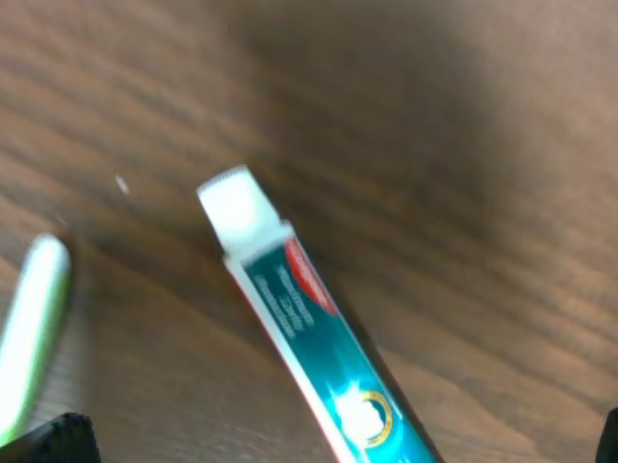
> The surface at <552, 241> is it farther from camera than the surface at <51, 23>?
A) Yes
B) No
A) Yes
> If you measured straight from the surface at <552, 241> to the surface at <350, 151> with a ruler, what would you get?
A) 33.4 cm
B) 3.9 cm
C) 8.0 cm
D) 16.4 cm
C) 8.0 cm
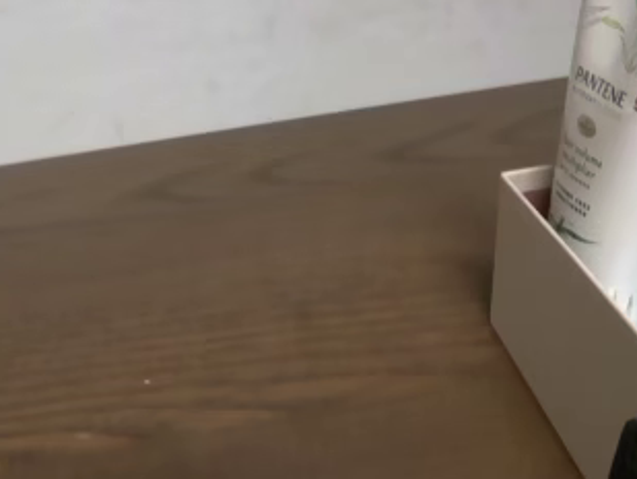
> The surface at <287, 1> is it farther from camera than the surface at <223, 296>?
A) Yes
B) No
A) Yes
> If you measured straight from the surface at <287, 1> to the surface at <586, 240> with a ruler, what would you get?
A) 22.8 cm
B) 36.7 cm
B) 36.7 cm
